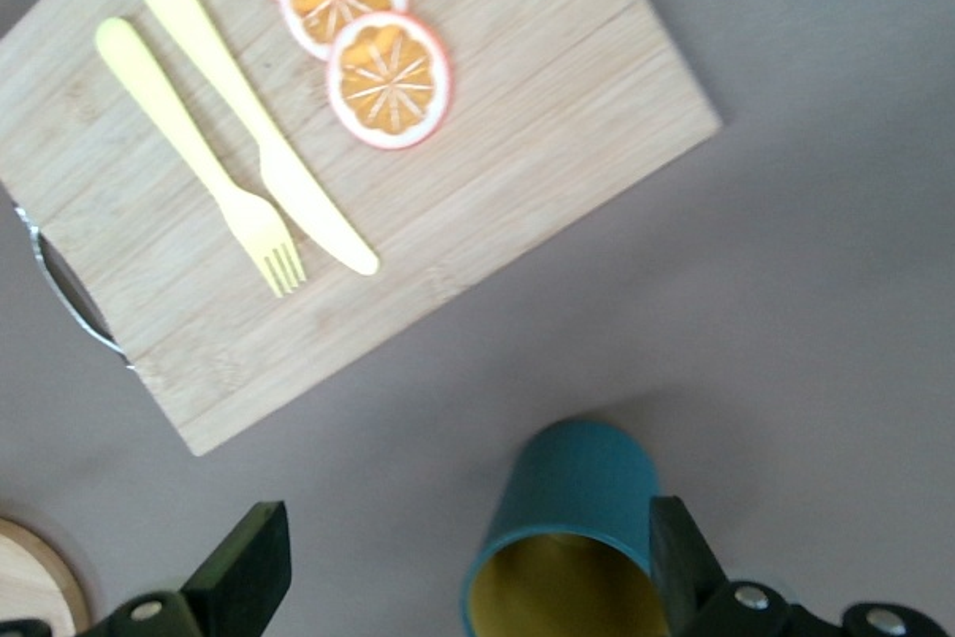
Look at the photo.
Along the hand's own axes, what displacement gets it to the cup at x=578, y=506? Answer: right by 3.8 cm, down by 3.4 cm, forward by 6.9 cm
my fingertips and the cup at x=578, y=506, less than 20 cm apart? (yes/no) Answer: yes
